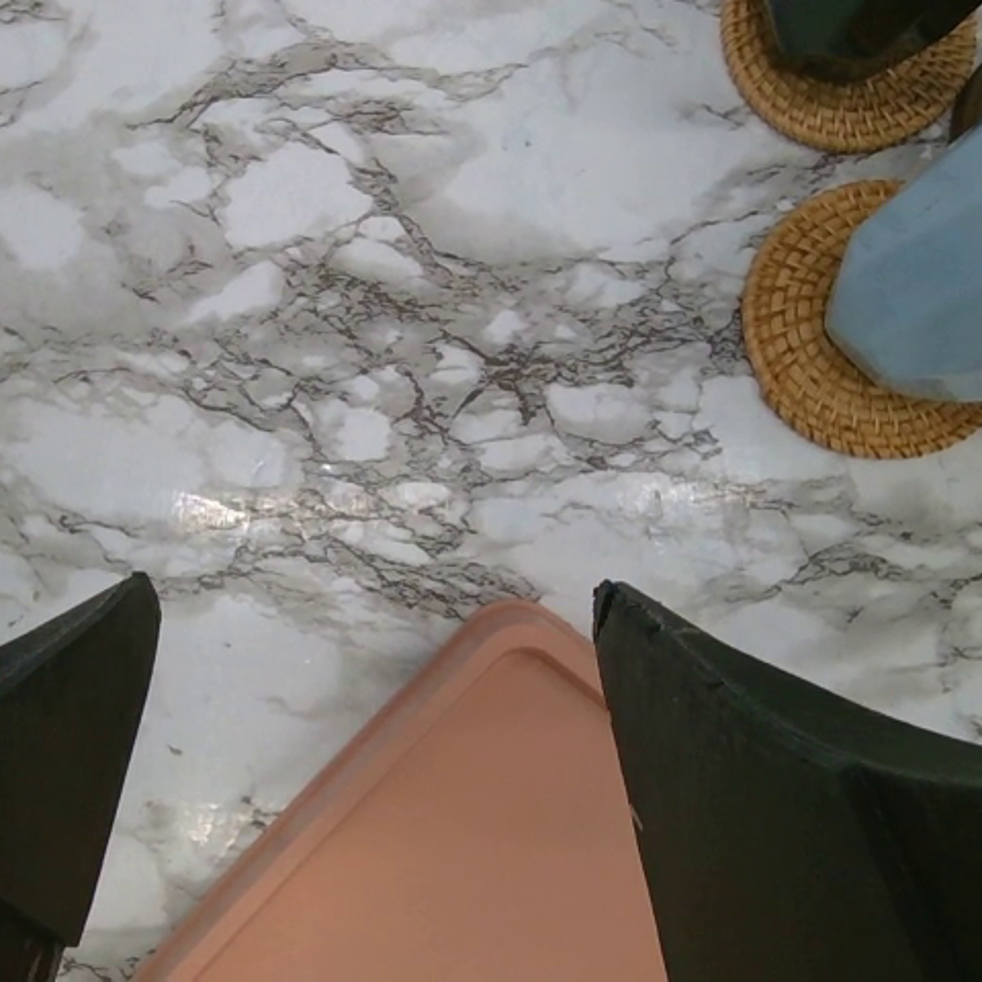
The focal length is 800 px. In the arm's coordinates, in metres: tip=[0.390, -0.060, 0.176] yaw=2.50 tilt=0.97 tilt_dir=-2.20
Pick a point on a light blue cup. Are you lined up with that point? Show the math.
Light blue cup: pixel (942, 307)
Spot straight below the gripper: (397, 591)
Offset right in the picture ≈ 0.155 m
Offset up in the picture ≈ 0.080 m
Picture right, in the arm's axes = (cos(yaw), sin(yaw)) = (cos(2.50), sin(2.50)) = (-0.801, 0.598)
Picture up, in the arm's axes = (-sin(yaw), cos(yaw)) = (-0.598, -0.801)
Move = offset right · picture right + offset up · picture up = 0.155 · (-0.801, 0.598) + 0.080 · (-0.598, -0.801) = (-0.172, 0.029) m
Goal = tip + move = (0.390, -0.060) + (-0.172, 0.029) = (0.218, -0.031) m
Distance to move = √((-0.172)² + 0.029²) = 0.174 m
Lined up (within 0.02 m)? 0.174 ≥ 0.02, so no
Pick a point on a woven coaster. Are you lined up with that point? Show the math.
Woven coaster: pixel (809, 383)
Spot straight below the gripper: (397, 591)
Offset right in the picture ≈ 0.156 m
Offset up in the picture ≈ 0.078 m
Picture right, in the arm's axes = (cos(yaw), sin(yaw)) = (cos(2.50), sin(2.50)) = (-0.801, 0.598)
Picture up, in the arm's axes = (-sin(yaw), cos(yaw)) = (-0.598, -0.801)
Move = offset right · picture right + offset up · picture up = 0.156 · (-0.801, 0.598) + 0.078 · (-0.598, -0.801) = (-0.172, 0.031) m
Goal = tip + move = (0.390, -0.060) + (-0.172, 0.031) = (0.218, -0.029) m
Distance to move = √((-0.172)² + 0.031²) = 0.175 m
Lined up (within 0.02 m)? 0.175 ≥ 0.02, so no
